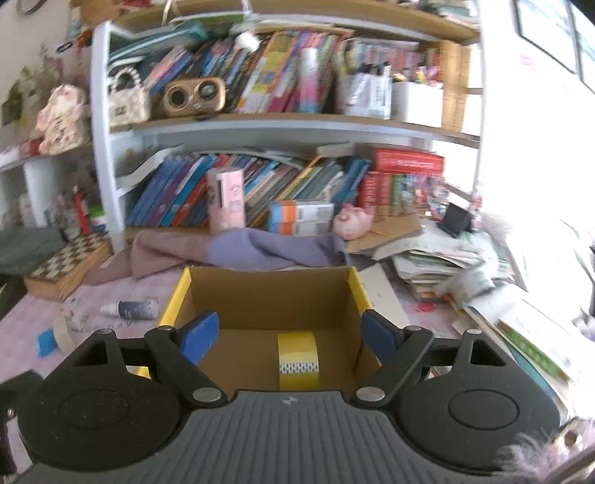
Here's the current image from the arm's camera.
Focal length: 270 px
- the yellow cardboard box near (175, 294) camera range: 32.4 centimeters
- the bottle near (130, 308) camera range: 42.9 centimeters
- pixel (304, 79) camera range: 54.5 centimeters
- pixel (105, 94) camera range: 48.3 centimeters
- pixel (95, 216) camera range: 68.4 centimeters
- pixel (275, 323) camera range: 42.9 centimeters
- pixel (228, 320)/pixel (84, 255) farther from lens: pixel (84, 255)
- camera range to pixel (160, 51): 49.6 centimeters
